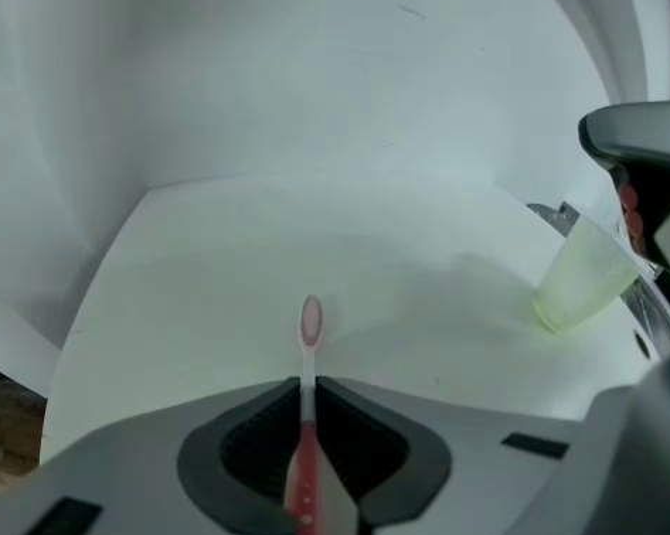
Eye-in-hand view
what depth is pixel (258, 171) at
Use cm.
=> About 31.8 centimetres.
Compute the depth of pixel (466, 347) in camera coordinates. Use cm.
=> About 14.9 centimetres.
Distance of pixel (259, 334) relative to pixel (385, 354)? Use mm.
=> About 85 millimetres.
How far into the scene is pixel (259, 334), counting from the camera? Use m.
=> About 0.131 metres.
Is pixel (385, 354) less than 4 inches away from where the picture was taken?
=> Nope.
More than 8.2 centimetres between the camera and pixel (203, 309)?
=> Yep.
